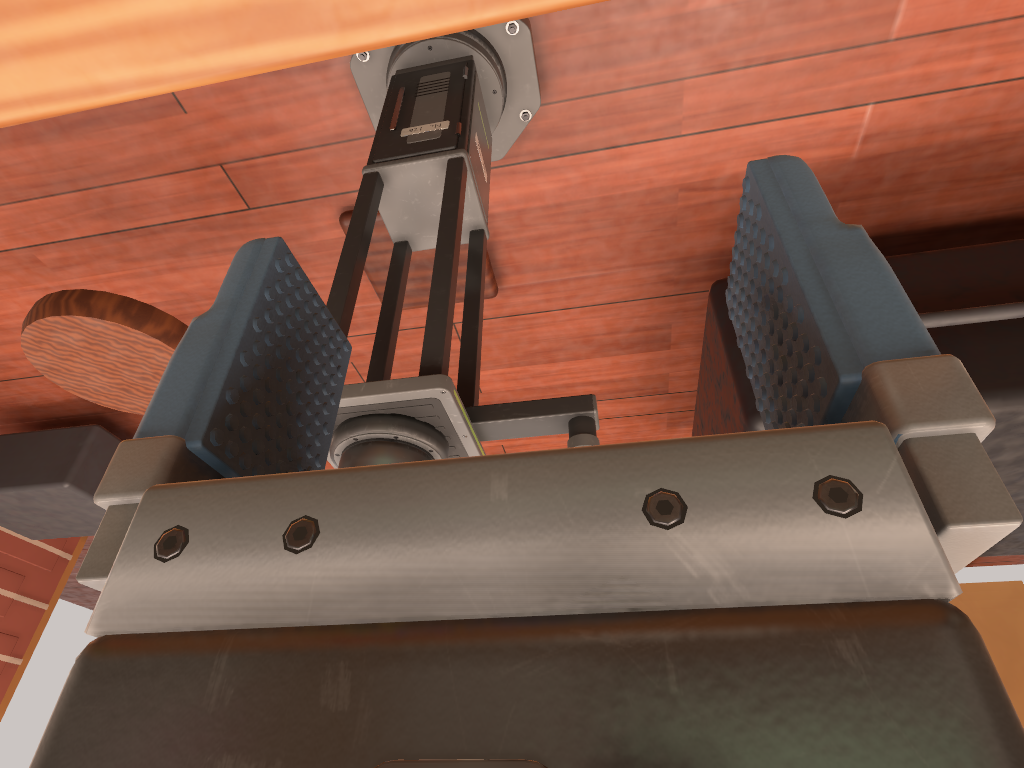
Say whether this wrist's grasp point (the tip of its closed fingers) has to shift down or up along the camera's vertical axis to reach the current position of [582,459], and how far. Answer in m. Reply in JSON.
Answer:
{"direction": "down", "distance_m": 0.035}

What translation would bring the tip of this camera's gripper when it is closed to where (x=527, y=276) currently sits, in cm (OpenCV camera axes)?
(4.5, -29.0, 153.6)

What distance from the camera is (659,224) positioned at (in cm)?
151.3

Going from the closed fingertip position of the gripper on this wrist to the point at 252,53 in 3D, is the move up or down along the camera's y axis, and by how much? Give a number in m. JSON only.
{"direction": "up", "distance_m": 0.211}

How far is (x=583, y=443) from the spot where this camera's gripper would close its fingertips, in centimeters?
51.5

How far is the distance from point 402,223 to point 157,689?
0.959 metres

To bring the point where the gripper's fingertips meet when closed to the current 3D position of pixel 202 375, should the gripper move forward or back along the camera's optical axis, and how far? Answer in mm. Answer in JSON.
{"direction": "back", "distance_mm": 30}

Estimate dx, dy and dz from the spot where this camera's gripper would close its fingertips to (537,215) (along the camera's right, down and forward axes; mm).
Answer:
(66, -418, 1364)

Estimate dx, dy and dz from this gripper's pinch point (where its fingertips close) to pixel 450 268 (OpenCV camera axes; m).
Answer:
(-0.078, -0.118, 0.578)

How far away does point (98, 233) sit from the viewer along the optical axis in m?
1.550

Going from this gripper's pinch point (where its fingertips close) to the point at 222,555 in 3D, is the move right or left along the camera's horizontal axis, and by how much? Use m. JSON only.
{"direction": "left", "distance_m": 0.036}

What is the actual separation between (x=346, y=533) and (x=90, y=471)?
246.9 cm

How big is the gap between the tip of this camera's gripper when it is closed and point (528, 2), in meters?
0.340

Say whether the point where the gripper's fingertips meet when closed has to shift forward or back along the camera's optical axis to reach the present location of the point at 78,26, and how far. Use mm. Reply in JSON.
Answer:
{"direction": "forward", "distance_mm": 264}

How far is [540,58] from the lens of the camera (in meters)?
1.179

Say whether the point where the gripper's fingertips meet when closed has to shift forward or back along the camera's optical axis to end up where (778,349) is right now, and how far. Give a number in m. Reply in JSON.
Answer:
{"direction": "back", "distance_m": 0.029}

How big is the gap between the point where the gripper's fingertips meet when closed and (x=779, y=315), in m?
0.057

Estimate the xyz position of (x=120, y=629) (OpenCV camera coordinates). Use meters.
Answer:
(-0.046, 0.029, 0.066)

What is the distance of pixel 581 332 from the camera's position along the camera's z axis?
185.9 centimetres

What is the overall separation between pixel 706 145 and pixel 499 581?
1.471 metres
